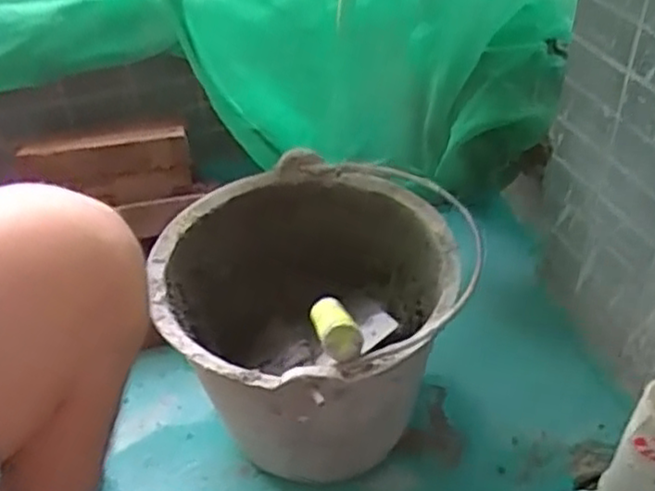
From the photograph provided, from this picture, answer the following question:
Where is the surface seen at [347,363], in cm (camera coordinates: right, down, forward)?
(1.8, 10.0, 59.1)

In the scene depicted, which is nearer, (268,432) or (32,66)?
(268,432)

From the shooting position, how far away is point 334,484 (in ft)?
2.663

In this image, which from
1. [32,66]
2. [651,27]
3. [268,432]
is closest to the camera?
[651,27]

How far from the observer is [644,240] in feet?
2.310

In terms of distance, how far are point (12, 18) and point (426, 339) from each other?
30.41 inches

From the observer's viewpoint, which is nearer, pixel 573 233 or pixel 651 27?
pixel 651 27

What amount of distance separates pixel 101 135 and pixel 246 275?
34.4cm

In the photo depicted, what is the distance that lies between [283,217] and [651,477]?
1.578 feet

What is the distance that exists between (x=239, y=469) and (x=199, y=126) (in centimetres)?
57.8

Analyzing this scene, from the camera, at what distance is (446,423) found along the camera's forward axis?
33.34 inches

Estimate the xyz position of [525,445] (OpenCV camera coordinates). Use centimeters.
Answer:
(23.7, 23.9, 81.6)

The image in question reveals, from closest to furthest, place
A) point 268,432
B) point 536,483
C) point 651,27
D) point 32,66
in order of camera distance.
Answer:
1. point 651,27
2. point 268,432
3. point 536,483
4. point 32,66

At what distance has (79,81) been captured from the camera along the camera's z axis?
1.038 metres

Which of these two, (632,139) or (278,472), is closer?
(632,139)

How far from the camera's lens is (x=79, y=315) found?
0.394m

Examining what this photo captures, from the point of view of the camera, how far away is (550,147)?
0.830 meters

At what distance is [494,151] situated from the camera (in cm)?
89.1

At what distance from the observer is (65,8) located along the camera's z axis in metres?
1.012

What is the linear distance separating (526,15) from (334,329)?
569mm

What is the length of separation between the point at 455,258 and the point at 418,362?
123 mm

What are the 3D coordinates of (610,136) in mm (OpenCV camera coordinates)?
(309, -119, 733)

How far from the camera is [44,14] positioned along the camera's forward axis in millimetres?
1012
